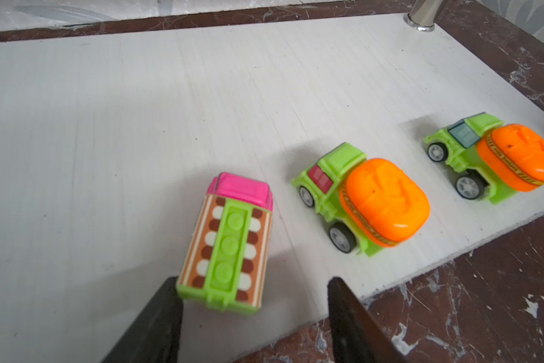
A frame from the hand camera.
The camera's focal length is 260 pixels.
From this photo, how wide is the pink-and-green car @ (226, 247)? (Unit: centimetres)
Approximately 2.4 cm.

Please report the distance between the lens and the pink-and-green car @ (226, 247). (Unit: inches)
Approximately 3.2 in.

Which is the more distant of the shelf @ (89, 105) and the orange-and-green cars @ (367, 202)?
The shelf.

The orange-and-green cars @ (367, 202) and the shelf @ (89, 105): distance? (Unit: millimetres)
Approximately 152 mm.

